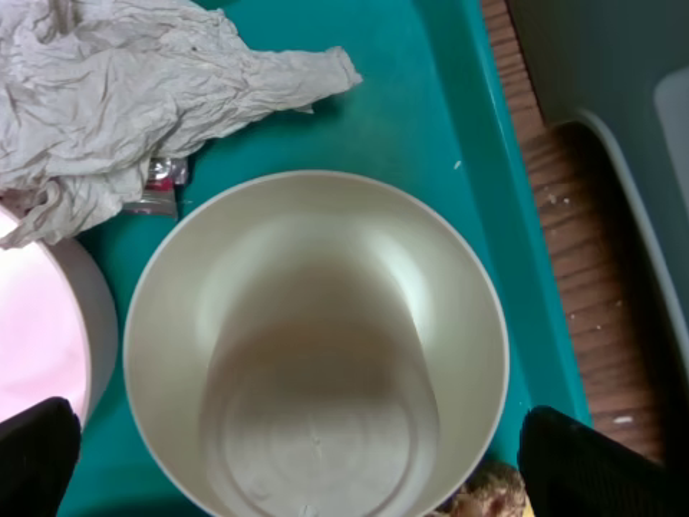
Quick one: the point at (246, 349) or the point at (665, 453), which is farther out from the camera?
The point at (665, 453).

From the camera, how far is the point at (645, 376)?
20.1 cm.

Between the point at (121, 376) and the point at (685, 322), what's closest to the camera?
The point at (685, 322).

